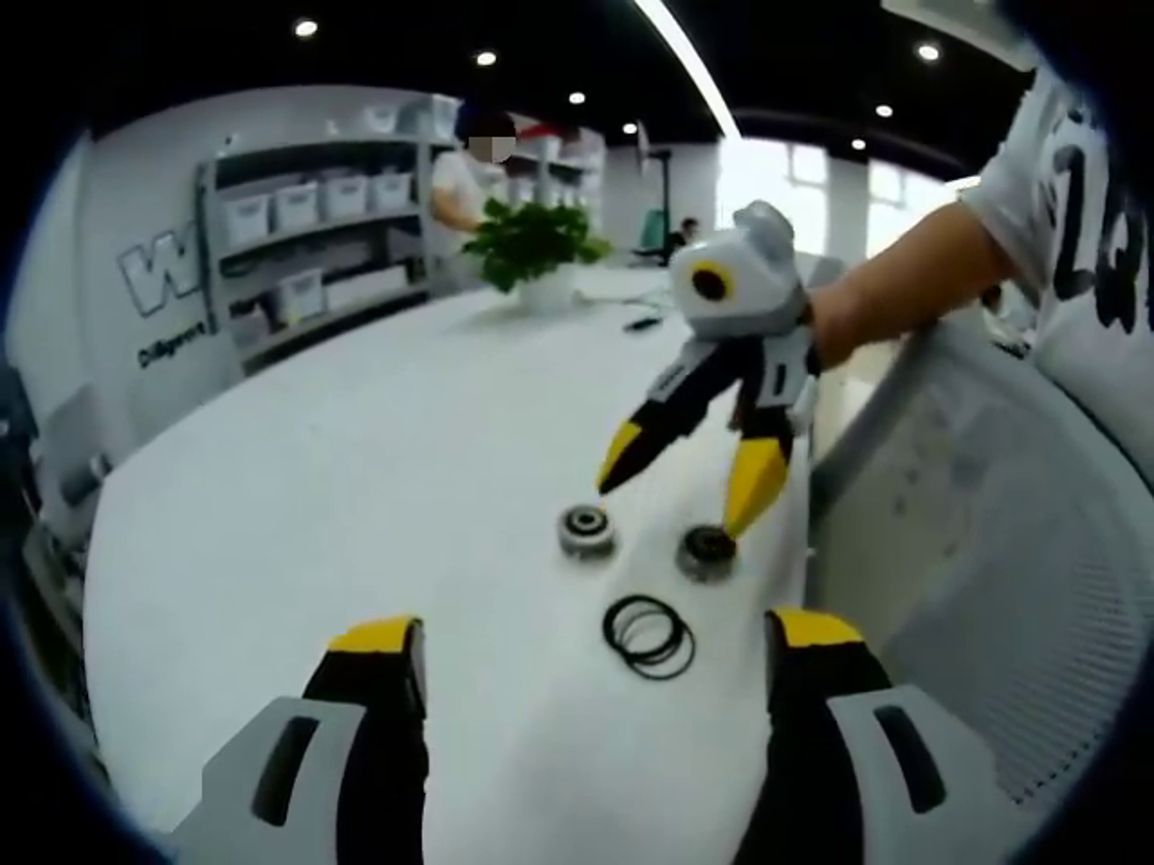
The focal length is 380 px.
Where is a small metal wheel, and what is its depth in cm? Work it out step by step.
Location: (586, 536)
Opposite edges: (558, 531), (613, 531)
Size in the image = 613 - 558 = 55 px
Actual size ≈ 3.8 cm
Depth = focal length * actual size / size in the image = 380 * 3.8 / 55 = 26.3 cm
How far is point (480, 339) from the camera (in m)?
0.748
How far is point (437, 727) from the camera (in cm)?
14.8
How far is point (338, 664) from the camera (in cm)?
6.8
